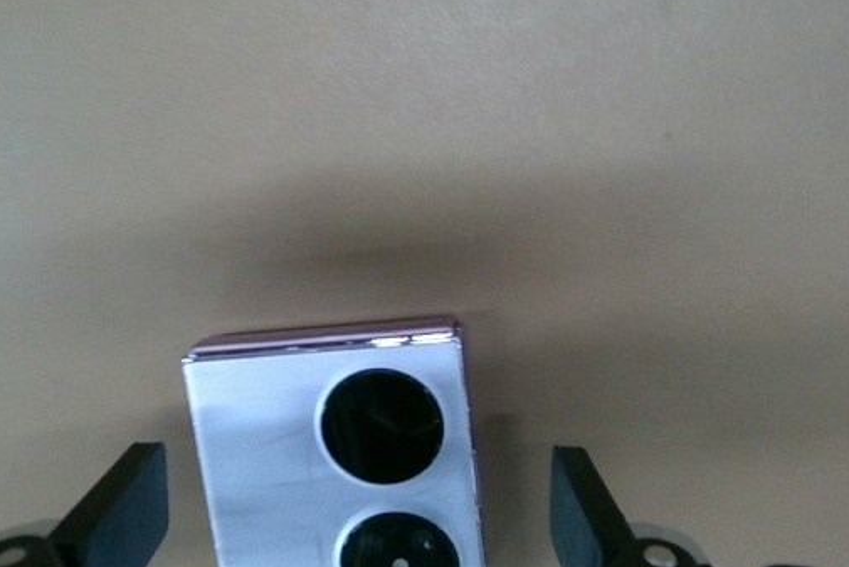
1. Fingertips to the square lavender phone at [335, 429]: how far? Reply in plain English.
Distance is 11 mm.
